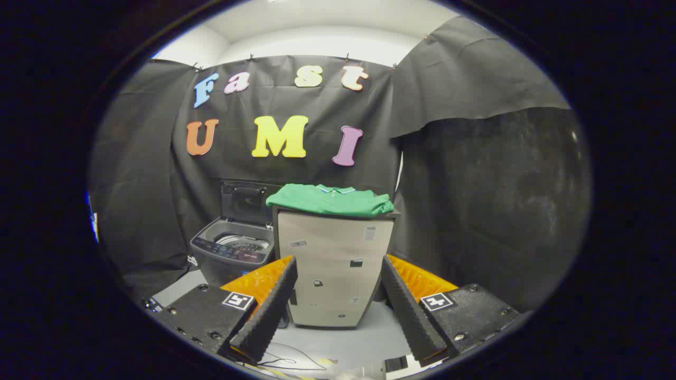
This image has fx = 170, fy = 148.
point 395,88 depth (from camera) = 91.4 cm
less depth (the cabinet at 334,264 vs point 245,136) = The cabinet at 334,264
nearest to cam (point 319,159|point 477,129) = Point 477,129
estimated depth of point 360,295 = 60.7 cm
measured depth of point 270,76 = 84.0 cm
point 259,221 camera depth = 78.3 cm
